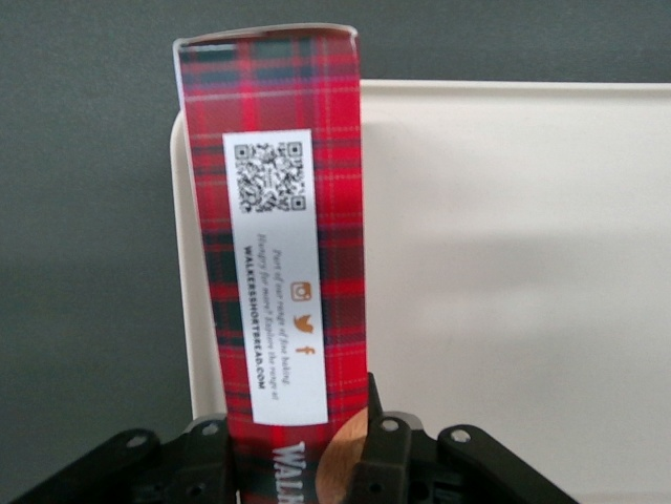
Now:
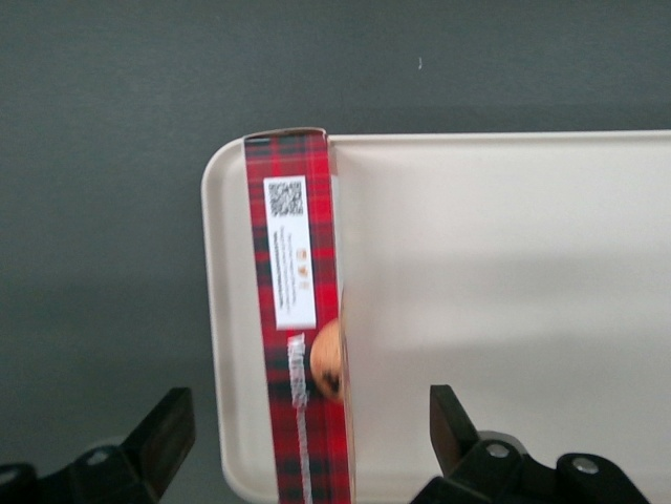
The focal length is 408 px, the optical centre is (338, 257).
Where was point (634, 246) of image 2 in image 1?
out of view
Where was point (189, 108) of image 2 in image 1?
[151, 40]
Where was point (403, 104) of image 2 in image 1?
[430, 43]
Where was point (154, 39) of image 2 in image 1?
out of view
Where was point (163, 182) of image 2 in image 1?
[118, 139]
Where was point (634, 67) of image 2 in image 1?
out of view
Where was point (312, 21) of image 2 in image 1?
out of view
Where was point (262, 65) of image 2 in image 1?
out of view
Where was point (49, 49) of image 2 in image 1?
out of view
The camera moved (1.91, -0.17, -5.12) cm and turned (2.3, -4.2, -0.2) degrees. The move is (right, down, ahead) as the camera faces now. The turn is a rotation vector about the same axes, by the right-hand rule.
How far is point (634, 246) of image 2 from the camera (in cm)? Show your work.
Match in image 1: out of view, so can't triangulate
Depth ≈ 25.1 cm
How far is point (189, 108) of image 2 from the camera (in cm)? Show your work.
Match in image 1: (151, 40)
Lens distortion: small
With the camera's turn undone = (151, 40) rotated by (-2.3, 4.2, 0.2) degrees = (190, 66)
Disparity in y = 66 - 108 = -42 px
Pixels from centre = 66 - 257 = -191 px
Depth = (focal length * move down - pixels from centre * move ahead) / disparity = (408 * (-0.17) - (-191) * (-5.12)) / (-42) = (-69.36 - 977.92) / (-42) = -1047.28 / (-42) = 24.9 cm
